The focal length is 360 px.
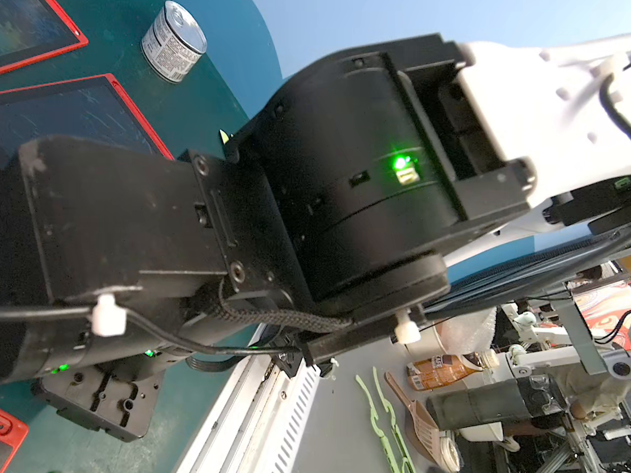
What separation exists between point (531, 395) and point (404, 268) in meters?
0.776

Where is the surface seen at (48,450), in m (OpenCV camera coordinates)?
(-0.184, 0.139, 0.205)

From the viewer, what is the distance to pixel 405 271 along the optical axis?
0.124 metres

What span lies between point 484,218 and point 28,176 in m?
0.135

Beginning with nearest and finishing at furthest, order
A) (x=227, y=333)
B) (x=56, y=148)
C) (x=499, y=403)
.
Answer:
(x=56, y=148) < (x=227, y=333) < (x=499, y=403)

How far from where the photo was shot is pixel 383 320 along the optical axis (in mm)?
139

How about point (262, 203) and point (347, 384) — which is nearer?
point (262, 203)

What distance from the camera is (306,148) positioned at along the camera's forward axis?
13.0 centimetres

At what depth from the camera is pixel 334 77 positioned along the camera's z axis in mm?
132

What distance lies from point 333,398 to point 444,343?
37.0 cm

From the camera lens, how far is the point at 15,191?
0.078 m

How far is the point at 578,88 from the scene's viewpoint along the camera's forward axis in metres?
0.170

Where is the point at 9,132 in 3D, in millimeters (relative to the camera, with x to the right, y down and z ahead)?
(-267, -87, 275)

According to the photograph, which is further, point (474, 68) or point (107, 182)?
point (474, 68)

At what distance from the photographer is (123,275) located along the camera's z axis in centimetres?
8.2

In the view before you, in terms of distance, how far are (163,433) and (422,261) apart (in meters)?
0.276

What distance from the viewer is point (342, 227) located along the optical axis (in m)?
0.126

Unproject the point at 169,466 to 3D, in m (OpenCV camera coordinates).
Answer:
(-0.125, 0.186, 0.275)

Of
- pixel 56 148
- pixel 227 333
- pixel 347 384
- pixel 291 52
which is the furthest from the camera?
pixel 291 52

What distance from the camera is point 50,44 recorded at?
352 millimetres

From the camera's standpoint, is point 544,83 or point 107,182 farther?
point 544,83

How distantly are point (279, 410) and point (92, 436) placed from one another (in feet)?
0.742

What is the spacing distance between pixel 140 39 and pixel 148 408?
48.8 cm
